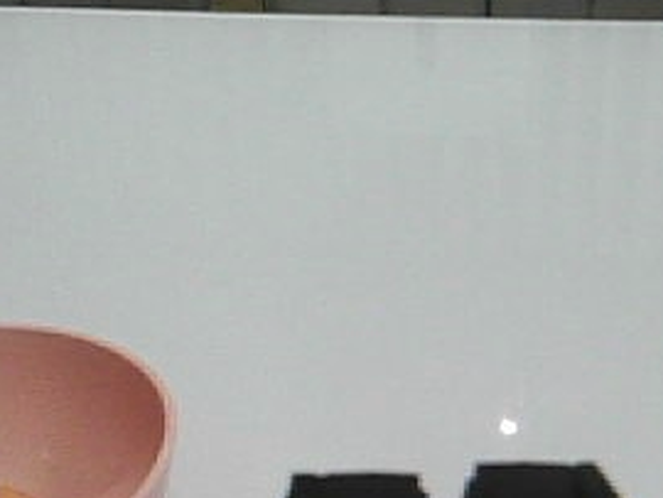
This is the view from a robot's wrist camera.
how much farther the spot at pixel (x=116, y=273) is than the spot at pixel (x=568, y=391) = 4 in
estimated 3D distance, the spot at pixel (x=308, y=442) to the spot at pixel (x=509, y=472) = 13 in
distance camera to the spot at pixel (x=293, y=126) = 28 in
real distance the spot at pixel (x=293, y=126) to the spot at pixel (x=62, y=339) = 13 in
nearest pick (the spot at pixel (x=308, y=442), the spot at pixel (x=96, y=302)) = The spot at pixel (x=308, y=442)
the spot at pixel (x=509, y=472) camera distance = 4 in
